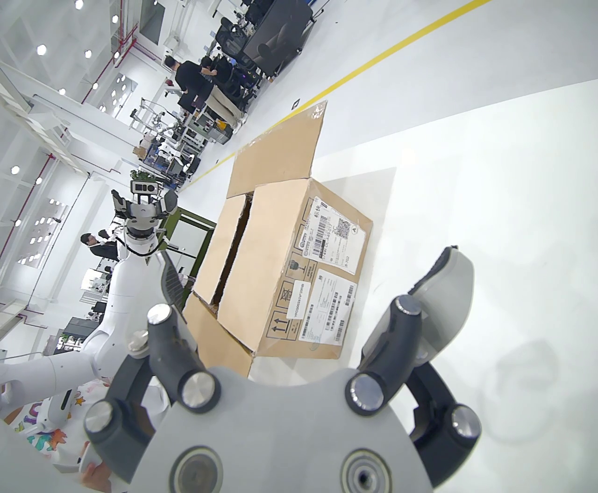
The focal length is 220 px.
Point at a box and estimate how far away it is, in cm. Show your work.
Location: (281, 269)
Edges: (257, 355), (321, 103)
Span in the image = √((321 − 257)² + (355 − 103)²) = 260 px
Physical span ≈ 34.3 cm
Distance from the camera = focal length × physical span / span in the image = 220 × 34.3 / 260 = 29.0 cm
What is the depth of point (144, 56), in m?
5.573
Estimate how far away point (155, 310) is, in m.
0.081
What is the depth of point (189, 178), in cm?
544.6
